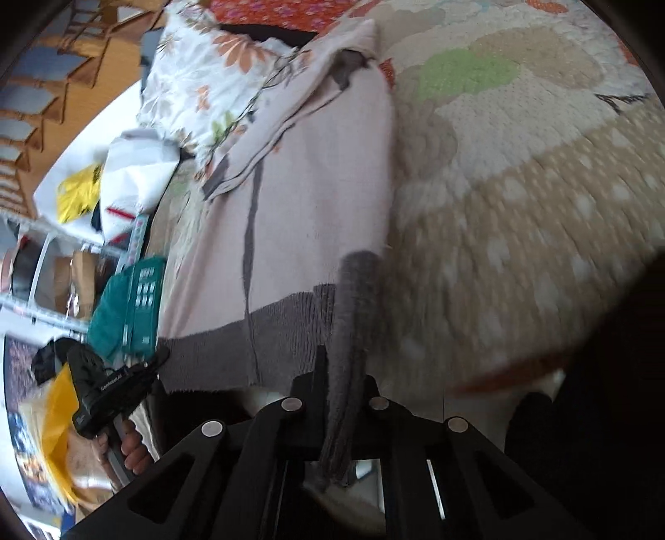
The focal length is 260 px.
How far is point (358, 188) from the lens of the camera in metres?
0.17

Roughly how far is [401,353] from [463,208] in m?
0.09

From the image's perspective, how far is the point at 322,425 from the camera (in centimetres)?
7.4

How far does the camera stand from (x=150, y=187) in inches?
29.45

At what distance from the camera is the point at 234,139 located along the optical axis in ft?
1.67

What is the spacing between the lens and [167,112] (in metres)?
0.52

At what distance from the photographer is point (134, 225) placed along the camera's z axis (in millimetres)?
759

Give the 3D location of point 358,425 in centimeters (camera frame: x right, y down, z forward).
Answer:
(1.0, 4.7, 7.5)

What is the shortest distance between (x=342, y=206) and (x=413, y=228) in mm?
60

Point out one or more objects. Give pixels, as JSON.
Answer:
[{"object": "yellow bag", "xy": [54, 419]}, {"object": "wire shelf", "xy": [54, 249]}]

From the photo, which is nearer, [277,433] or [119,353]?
[277,433]

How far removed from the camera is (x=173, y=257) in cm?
63.0

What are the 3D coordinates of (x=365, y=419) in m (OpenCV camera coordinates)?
(0.013, 0.046, 0.077)

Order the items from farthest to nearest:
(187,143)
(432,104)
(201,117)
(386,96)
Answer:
(187,143) > (201,117) > (386,96) > (432,104)

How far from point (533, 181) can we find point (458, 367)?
0.343 ft

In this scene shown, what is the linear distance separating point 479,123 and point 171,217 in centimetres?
94.8

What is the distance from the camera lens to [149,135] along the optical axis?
692 millimetres

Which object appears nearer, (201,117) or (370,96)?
(370,96)
